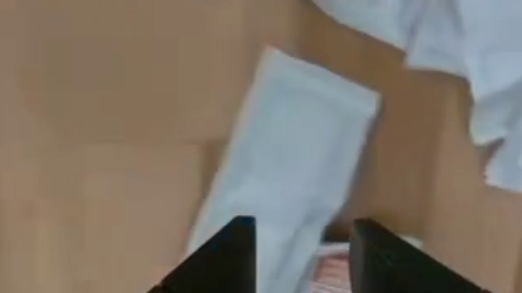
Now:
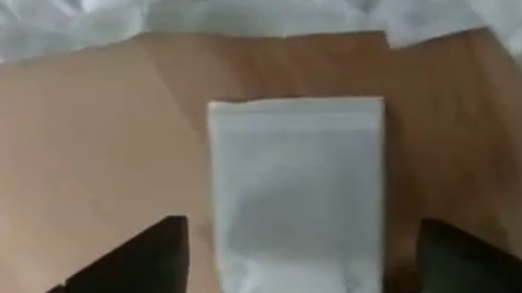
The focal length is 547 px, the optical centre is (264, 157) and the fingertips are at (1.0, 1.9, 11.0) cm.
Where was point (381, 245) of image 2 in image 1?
[341, 198]
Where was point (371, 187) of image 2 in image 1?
[351, 152]
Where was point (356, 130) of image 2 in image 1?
[355, 109]
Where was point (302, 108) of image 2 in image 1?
[329, 80]
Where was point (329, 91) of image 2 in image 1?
[351, 75]
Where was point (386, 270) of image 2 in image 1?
[334, 219]
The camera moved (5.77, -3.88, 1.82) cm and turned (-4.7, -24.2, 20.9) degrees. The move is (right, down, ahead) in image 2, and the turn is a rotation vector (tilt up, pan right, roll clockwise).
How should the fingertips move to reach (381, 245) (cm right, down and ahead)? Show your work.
In image 1: (341, 198)
Lens distortion: small
With the camera's turn undone = (341, 198) rotated by (4.7, 24.2, -20.9) degrees = (606, 74)
Parallax in x = 606 - 381 = 225 px
Pixels from centre = 606 - 264 = 342 px
Depth = (focal length * move right - pixels from centre * move ahead) / parallax = (547 * 5.77 - 342 * 1.82) / 225 = (3156.19 - 622.44) / 225 = 2533.75 / 225 = 11.3 cm
Right of the camera = (x - centre x) * depth / focal length = (381 - 264) * 11.3 / 547 = 2.4 cm
Down from the camera = (y - centre y) * depth / focal length = (245 - 157) * 11.3 / 547 = 1.8 cm
Offset = (right, down, depth) - fingertips = (2.4, 1.8, 11.3) - (1.0, 1.9, 11.0) = (1.4, -0.1, 0.3) cm
Is that point where the fingertips would close? yes
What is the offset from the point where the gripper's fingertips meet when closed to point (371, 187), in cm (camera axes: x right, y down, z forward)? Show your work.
In image 1: (351, 152)
Lens distortion: small
With the camera's turn undone = (351, 152) rotated by (4.7, 24.2, -20.9) degrees = (599, 19)
Parallax in x = 599 - 371 = 228 px
Pixels from centre = 599 - 264 = 335 px
Depth = (focal length * move right - pixels from centre * move ahead) / parallax = (547 * 5.77 - 335 * 1.82) / 228 = (3156.19 - 609.7) / 228 = 2546.49 / 228 = 11.2 cm
Right of the camera = (x - centre x) * depth / focal length = (371 - 264) * 11.2 / 547 = 2.2 cm
Down from the camera = (y - centre y) * depth / focal length = (187 - 157) * 11.2 / 547 = 0.6 cm
Offset = (right, down, depth) - fingertips = (2.2, 0.6, 11.2) - (1.0, 1.9, 11.0) = (1.2, -1.3, 0.2) cm
Is that point where the fingertips would close? maybe
